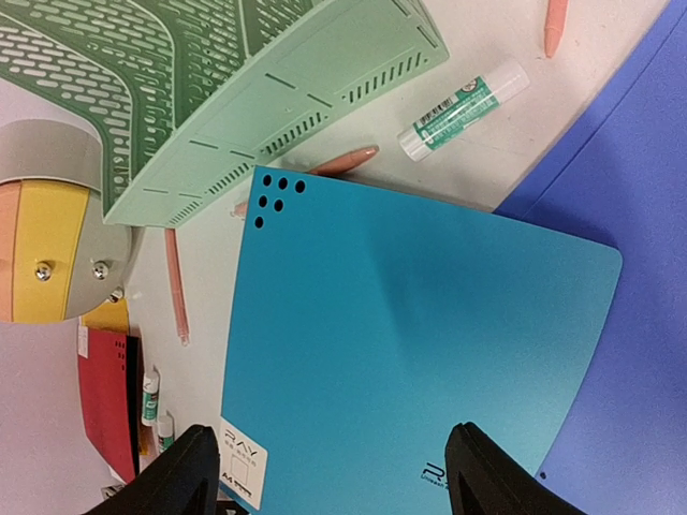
What's the distance from my viewpoint to the green-and-white glue stick at x=464, y=109?
17.8 centimeters
Pixel x=52, y=269 and pixel x=236, y=156: which of them is farther from the lens?
pixel x=52, y=269
What is the distance between the camera and pixel x=70, y=296?
40.0 centimeters
What is the distance between the camera and pixel x=557, y=260?
15.6 centimeters
Distance, the green-and-white glue stick at x=464, y=109 to pixel x=52, y=269?
45.8 centimeters
When you look at this photo, can you tell me which of the two, pixel x=223, y=323 or pixel x=455, y=342, is positioned farther away from the camera that took it?
pixel x=223, y=323
How far is pixel x=86, y=190 from where the picture was taken?
33.3 centimeters
Could you work out the distance between pixel x=70, y=296 and pixel x=455, y=342?
46.7 centimeters
